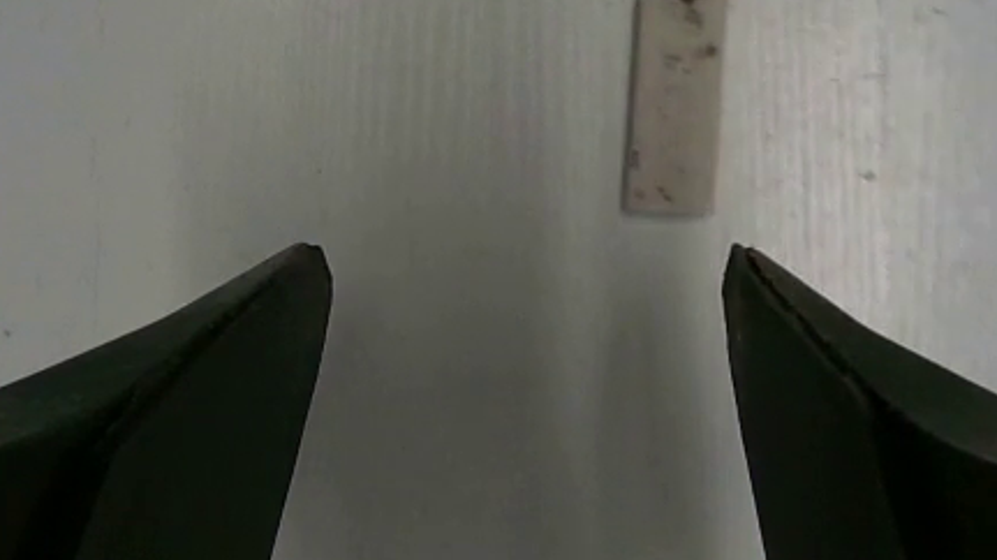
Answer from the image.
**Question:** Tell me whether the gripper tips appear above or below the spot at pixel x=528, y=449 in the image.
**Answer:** above

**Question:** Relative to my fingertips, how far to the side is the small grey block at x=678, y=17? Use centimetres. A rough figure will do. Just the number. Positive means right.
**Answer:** 3

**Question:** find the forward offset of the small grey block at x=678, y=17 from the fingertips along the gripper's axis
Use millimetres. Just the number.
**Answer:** 81

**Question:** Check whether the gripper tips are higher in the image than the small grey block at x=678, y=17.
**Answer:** no

